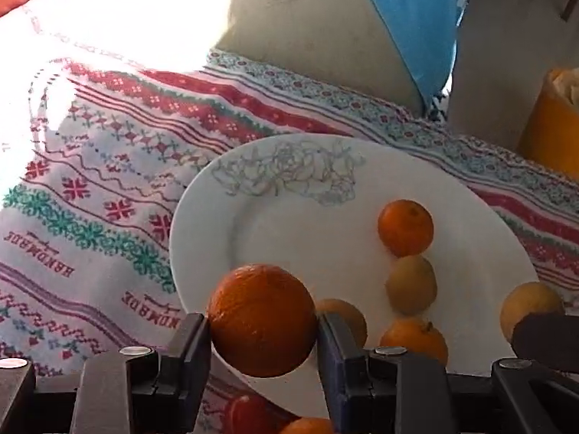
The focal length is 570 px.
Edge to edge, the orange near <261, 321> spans 2.6 cm.
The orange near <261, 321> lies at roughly 13.0 cm from the camera.
